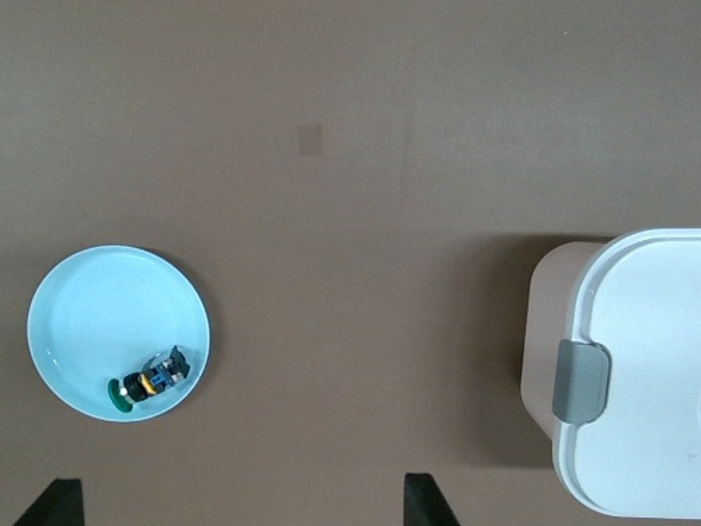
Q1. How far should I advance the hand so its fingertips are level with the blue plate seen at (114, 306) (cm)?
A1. 38.8 centimeters.

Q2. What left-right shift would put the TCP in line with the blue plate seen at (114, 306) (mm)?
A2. Left 161 millimeters.

